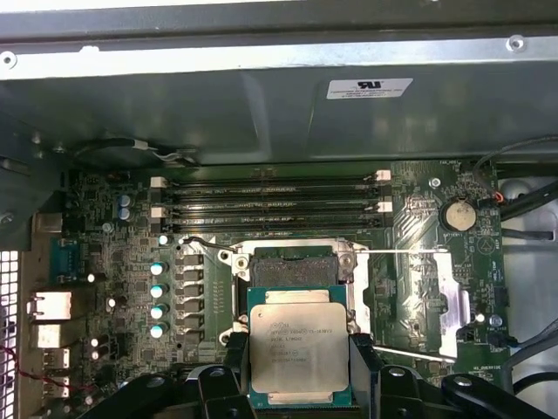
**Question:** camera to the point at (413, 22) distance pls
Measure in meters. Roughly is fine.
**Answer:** 0.09

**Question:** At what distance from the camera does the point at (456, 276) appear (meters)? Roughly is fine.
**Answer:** 0.23

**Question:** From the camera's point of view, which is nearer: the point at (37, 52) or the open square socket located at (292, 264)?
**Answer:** point at (37, 52)

